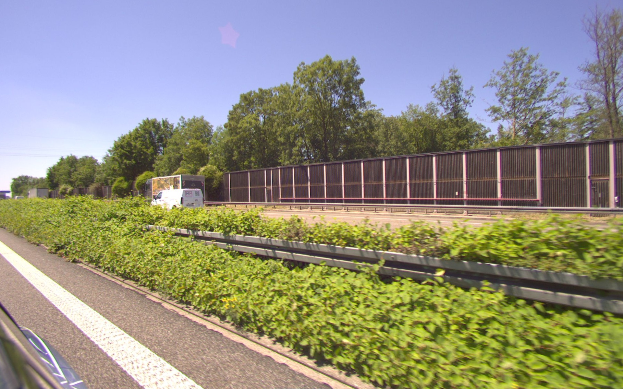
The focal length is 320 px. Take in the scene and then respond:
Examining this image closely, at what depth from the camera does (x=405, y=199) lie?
80.2ft

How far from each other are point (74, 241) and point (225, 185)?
3315 centimetres

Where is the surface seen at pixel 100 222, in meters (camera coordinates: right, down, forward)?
(-6.26, 0.87, 9.85)

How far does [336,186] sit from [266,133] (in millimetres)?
18785

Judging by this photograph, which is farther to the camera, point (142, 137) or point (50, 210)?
point (142, 137)

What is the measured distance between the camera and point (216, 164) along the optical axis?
146 ft

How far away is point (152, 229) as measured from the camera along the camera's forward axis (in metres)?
8.15

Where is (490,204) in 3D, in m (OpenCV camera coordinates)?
(11.73, 0.65, 20.71)

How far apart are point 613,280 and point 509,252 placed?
0.75 meters

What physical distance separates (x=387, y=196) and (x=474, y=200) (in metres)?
6.23

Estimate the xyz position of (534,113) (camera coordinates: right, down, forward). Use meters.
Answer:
(16.61, -5.65, 23.55)

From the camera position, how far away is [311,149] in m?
39.1

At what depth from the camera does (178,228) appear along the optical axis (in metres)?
7.47

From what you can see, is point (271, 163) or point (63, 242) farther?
point (271, 163)

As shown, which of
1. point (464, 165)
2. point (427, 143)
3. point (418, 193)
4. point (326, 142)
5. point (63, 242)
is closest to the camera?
point (63, 242)

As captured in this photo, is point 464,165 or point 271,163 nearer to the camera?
point 464,165

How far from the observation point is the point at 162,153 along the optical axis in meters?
63.5

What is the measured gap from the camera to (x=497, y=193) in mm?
20381

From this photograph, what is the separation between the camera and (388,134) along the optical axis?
2318 inches

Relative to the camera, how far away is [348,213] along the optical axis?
85.7 feet

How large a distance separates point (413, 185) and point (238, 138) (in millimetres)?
22505

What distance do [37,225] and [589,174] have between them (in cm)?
2618

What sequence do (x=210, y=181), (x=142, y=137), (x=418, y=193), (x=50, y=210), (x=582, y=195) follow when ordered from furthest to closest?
(x=142, y=137)
(x=210, y=181)
(x=418, y=193)
(x=582, y=195)
(x=50, y=210)
